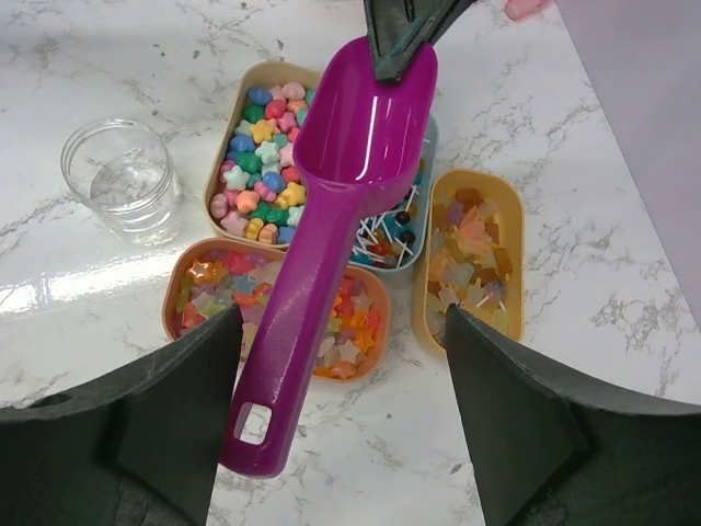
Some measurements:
Left/right offset of the scoop handle @ (284, 330) with respect to the end effector (millimeters)? No need to be exact.
=> Left 20 millimeters.
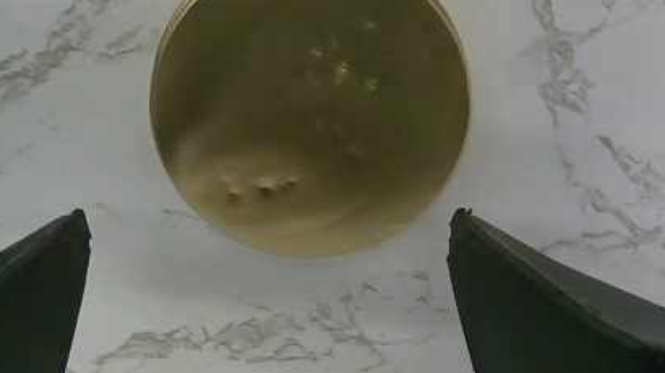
Left/right offset of the lid @ (310, 94) with respect to the end effector (millimeters)? No need to be exact.
=> Right 11 millimeters.
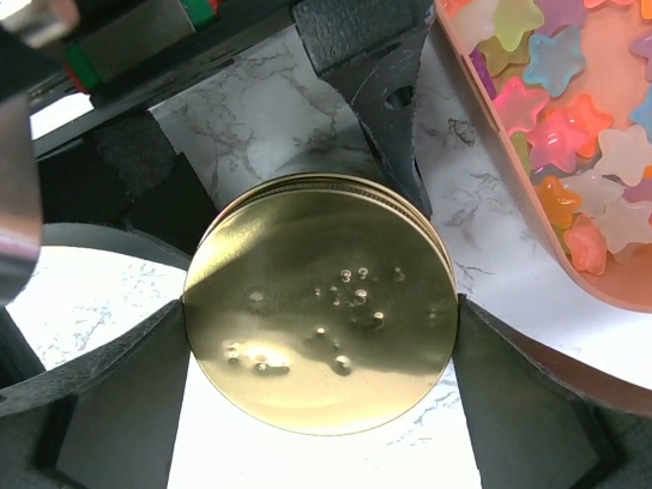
Left/right offset of the tan tray @ (634, 291) with respect to the end effector (millimeters)? No need to be exact.
=> Right 104 millimeters.
